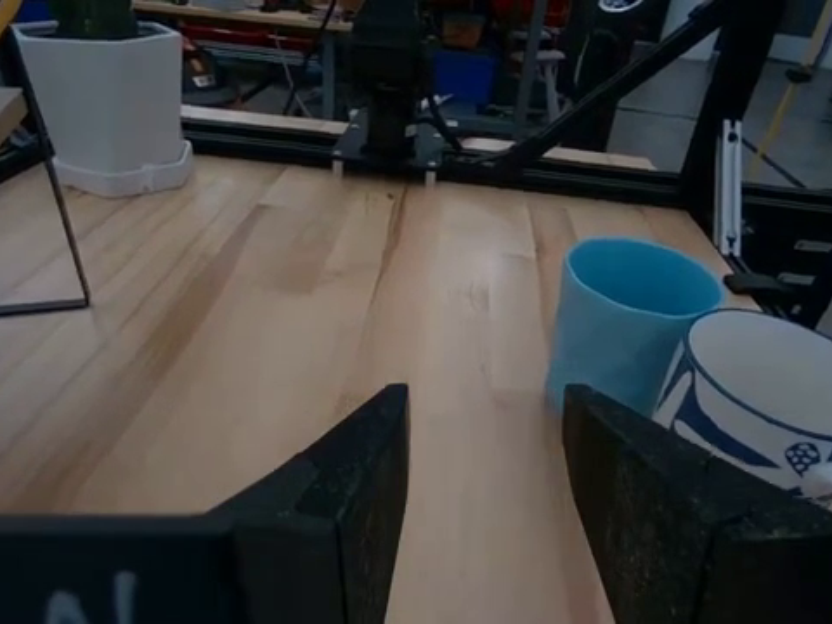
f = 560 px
Approaching the white handle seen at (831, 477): gripper down or up in the image?
a) up
b) down
=> b
In terms of horizontal position, does the blue mug seen at (638, 288) sit left of the gripper?
a) No
b) Yes
=> a
which direction in depth does the white handle travel to get to the blue mug seen at (638, 288): farther from the camera or closer to it?
a) closer
b) farther
=> b
versus the blue mug seen at (638, 288), is the patterned mug seen at (727, 399) farther or closer in camera depth?
a) closer
b) farther
=> a
Compared with the white handle, which side is the blue mug seen at (638, 288) on in the image, left or right?
a) left
b) right
=> a
Should the gripper move to the right or to the left in order to line up with the patterned mug seen at (727, 399)?
a) left
b) right
=> b
